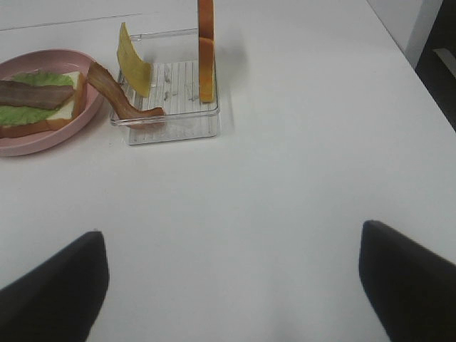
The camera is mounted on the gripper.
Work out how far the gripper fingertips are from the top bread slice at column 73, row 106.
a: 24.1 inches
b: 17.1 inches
b
